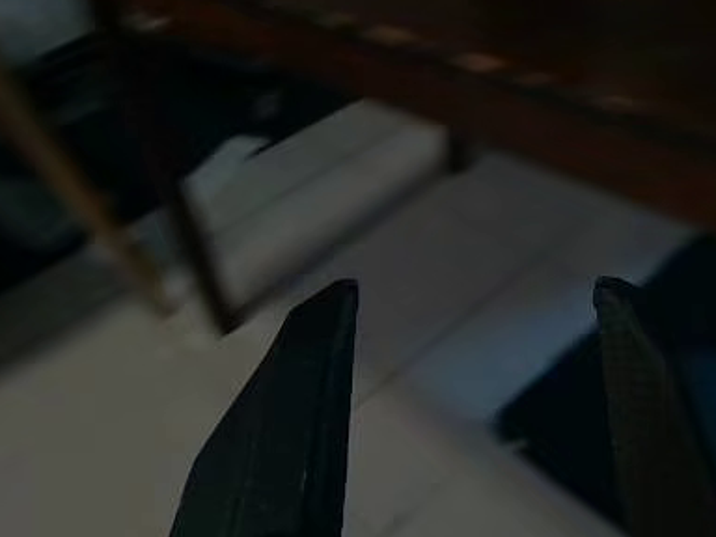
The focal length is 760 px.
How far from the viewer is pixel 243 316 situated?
4.063 feet

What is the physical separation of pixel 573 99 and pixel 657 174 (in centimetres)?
5.5

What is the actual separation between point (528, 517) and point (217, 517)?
2.873 feet

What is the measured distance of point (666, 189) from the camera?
0.362 m

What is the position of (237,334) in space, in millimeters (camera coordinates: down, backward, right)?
(101, -1206, -186)

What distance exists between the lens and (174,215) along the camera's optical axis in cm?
106.3

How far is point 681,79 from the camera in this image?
0.356 meters

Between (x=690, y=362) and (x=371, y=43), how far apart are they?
1.394 feet

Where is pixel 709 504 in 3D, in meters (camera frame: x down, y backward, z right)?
(0.022, -0.072, 0.033)

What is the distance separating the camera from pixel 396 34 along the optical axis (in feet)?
1.515

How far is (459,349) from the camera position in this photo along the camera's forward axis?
1.090 m

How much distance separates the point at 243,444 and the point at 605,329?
5.4 cm

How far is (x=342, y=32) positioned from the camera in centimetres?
49.7

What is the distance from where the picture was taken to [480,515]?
89.4 cm

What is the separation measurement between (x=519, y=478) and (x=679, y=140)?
65.7 cm

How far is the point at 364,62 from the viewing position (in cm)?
49.7

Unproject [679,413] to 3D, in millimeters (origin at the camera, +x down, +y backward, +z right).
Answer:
(15, -78, 33)
